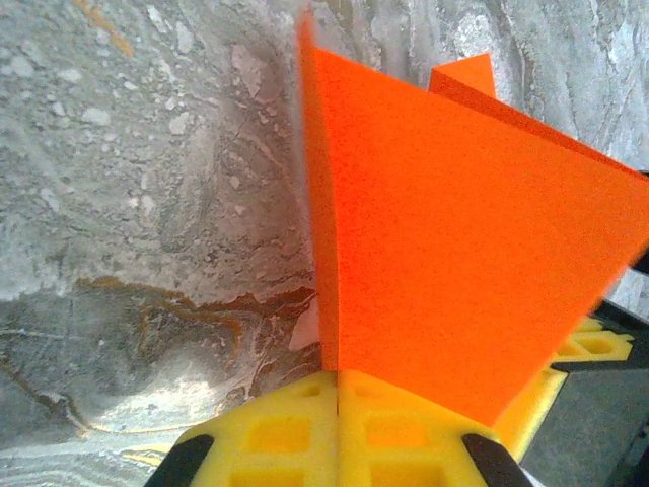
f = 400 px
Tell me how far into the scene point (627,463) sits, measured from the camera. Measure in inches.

5.1 in

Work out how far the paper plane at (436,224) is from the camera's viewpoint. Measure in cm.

8.5 cm

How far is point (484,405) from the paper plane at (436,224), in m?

0.053 m

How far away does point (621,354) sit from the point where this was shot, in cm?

12.9 cm

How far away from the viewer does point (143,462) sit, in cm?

9.6 cm

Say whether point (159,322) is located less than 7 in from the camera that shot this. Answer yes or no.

yes

